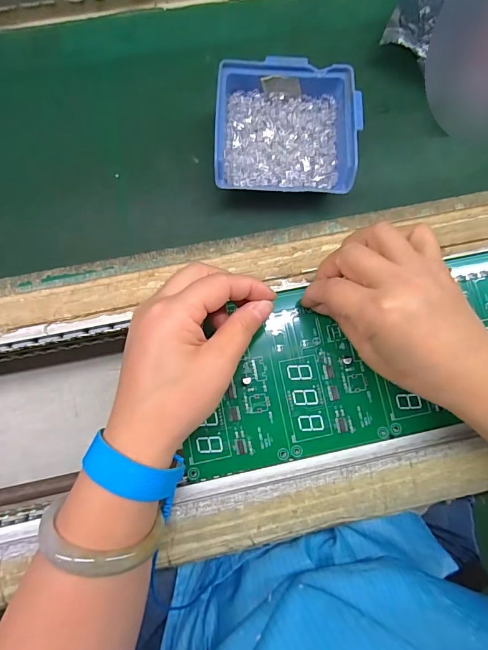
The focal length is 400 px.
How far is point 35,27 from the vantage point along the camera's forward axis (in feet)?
1.141

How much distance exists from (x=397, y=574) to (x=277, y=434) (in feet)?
0.475

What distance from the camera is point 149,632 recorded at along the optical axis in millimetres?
414

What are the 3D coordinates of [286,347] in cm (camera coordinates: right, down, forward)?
(3.3, 1.7, 30.4)

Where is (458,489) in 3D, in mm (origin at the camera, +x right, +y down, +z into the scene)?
(151, 116, 279)

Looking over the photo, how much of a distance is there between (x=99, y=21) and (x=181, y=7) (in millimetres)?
75

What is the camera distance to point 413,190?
326 mm

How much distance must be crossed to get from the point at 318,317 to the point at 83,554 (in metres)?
0.212

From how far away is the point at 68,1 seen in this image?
13.30 inches

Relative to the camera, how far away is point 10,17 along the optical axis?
1.112 feet

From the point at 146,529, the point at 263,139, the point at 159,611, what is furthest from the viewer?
the point at 159,611

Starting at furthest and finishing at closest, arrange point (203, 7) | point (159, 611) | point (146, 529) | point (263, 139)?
point (159, 611) > point (203, 7) > point (263, 139) > point (146, 529)

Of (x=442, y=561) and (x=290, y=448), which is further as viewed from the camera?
(x=442, y=561)

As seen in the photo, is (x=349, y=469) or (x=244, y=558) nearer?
(x=349, y=469)

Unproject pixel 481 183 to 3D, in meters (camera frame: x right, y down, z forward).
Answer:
(0.200, -0.119, 0.326)

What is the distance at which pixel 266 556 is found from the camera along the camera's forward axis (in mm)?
370

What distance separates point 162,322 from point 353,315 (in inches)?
4.48

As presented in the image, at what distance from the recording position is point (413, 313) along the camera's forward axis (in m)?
0.226

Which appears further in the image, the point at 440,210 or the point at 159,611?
the point at 159,611

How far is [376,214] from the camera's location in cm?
31.3

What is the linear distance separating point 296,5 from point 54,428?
46.1 centimetres

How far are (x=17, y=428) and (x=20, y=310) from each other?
0.525 ft

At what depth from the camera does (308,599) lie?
268mm
